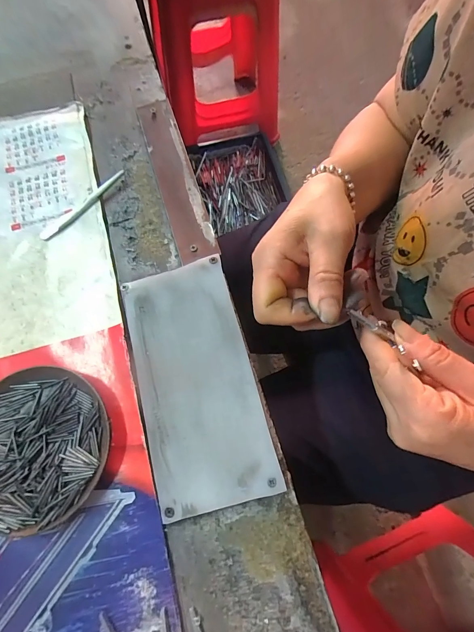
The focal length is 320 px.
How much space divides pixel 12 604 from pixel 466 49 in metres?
0.485

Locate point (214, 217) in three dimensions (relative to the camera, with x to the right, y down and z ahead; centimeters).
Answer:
(-7.3, -32.7, 105.7)

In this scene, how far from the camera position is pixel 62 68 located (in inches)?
15.27

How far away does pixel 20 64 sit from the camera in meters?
0.394

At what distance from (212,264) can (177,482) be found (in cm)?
18.1

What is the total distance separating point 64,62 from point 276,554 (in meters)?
0.566

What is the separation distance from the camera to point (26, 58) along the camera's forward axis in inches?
15.57

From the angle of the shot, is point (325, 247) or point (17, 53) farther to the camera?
point (17, 53)

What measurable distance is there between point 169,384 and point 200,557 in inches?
5.00

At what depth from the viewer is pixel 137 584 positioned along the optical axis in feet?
0.743

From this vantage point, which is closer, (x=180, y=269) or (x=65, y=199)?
(x=180, y=269)

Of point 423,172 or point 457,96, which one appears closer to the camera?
point 457,96

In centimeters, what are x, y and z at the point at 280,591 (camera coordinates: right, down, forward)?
(3.1, 19.4, 22.5)

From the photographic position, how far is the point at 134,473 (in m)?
0.247

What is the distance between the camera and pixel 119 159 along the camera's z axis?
0.341 m

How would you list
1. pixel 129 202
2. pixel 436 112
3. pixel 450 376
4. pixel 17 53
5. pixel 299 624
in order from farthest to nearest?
pixel 17 53, pixel 129 202, pixel 436 112, pixel 299 624, pixel 450 376

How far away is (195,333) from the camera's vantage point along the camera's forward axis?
27.2 cm

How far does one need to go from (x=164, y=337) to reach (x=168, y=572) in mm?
171

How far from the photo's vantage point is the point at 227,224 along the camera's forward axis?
1044 mm

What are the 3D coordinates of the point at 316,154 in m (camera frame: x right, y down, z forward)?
(0.297, -0.600, 1.183)

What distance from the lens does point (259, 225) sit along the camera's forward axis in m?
0.421

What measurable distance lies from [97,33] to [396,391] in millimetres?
522

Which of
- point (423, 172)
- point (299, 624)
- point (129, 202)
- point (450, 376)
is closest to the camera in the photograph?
point (450, 376)
